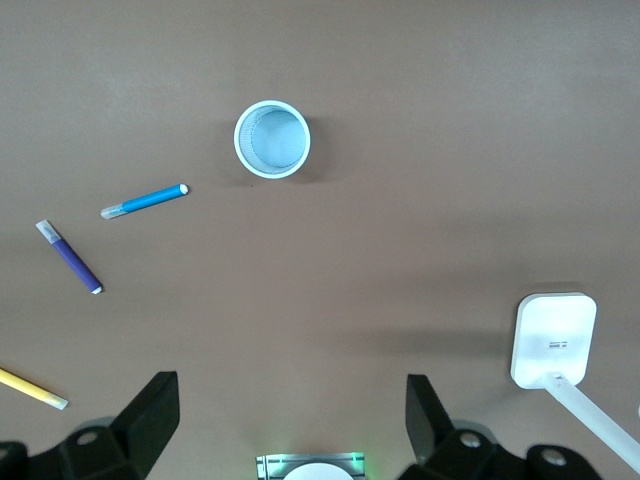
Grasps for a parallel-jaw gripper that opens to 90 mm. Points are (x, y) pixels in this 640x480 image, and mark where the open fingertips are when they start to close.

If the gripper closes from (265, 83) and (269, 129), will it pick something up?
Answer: Yes

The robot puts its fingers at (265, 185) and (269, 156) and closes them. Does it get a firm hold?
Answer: Yes

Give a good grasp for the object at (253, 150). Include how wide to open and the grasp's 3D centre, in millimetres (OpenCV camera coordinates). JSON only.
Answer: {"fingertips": [[229, 137], [281, 183]], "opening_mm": 86, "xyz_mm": [-85, -102, 492]}

